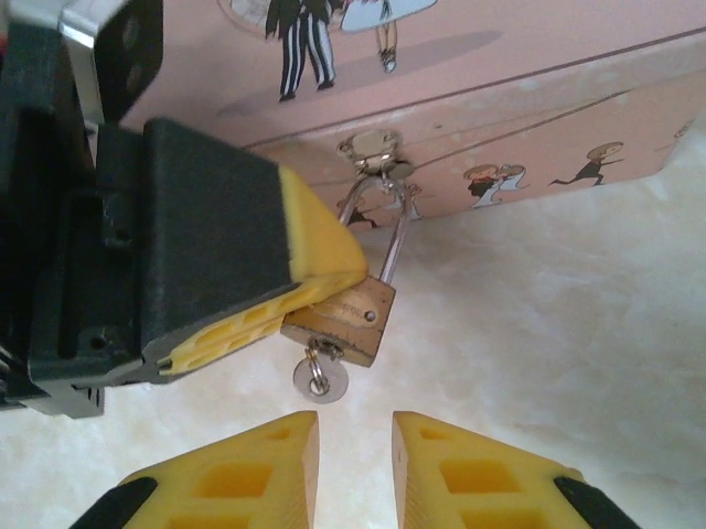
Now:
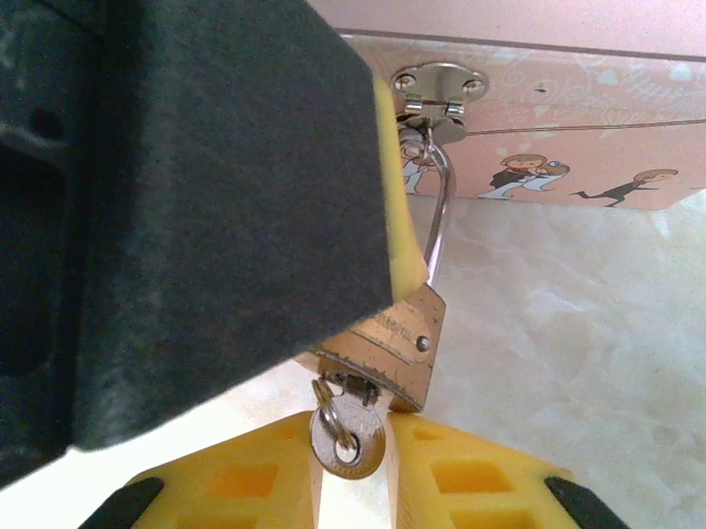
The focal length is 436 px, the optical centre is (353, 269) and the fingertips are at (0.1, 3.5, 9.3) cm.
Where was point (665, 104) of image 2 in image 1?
[539, 106]
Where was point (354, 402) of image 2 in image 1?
[325, 358]
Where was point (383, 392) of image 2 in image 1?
[344, 351]
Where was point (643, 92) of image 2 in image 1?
[513, 104]
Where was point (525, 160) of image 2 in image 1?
[481, 171]
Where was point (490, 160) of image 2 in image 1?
[454, 179]
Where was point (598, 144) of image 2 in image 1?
[526, 144]
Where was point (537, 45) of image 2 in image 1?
[415, 102]
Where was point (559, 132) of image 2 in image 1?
[486, 145]
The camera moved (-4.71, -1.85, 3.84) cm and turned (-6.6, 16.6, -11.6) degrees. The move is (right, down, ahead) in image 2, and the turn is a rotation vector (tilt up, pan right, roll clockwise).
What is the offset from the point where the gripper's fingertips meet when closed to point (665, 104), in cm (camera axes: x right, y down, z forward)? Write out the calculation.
Match in image 1: (539, 106)
Lens distortion: small
With the camera's turn undone = (539, 106) rotated by (6.6, -16.6, 11.6) degrees = (440, 91)
Shift in x = 440 - 665 = -225 px
Pixels from centre = 440 - 353 = 87 px
Depth = (focal length * move right - pixels from centre * move ahead) / shift = (436 * (-4.71) - 87 * 3.84) / (-225) = (-2053.56 - 334.08) / (-225) = -2387.64 / (-225) = 10.6 cm
Right of the camera = (x - centre x) * depth / focal length = (665 - 353) * 10.6 / 436 = 7.6 cm
Down from the camera = (y - centre y) * depth / focal length = (104 - 269) * 10.6 / 436 = -4.0 cm
From the fingertips = (right, down, depth) - fingertips = (7.6, -4.0, 10.6) - (0.1, 3.5, 9.3) = (7.5, -7.5, 1.3) cm
Between the fingers? no
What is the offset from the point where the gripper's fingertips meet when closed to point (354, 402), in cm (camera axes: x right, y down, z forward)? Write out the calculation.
Match in image 1: (325, 358)
Lens distortion: small
With the camera's turn undone = (325, 358) rotated by (6.6, -16.6, 11.6) degrees = (181, 290)
Shift in x = 181 - 354 = -173 px
Pixels from centre = 181 - 353 = -172 px
Depth = (focal length * move right - pixels from centre * move ahead) / shift = (436 * (-4.71) - (-172) * 3.84) / (-173) = (-2053.56 - (-660.48)) / (-173) = -1393.08 / (-173) = 8.1 cm
Right of the camera = (x - centre x) * depth / focal length = (354 - 353) * 8.1 / 436 = 0.0 cm
Down from the camera = (y - centre y) * depth / focal length = (402 - 269) * 8.1 / 436 = 2.5 cm
From the fingertips = (right, down, depth) - fingertips = (0.0, 2.5, 8.1) - (0.1, 3.5, 9.3) = (-0.1, -1.0, -1.2) cm
Between the fingers? maybe
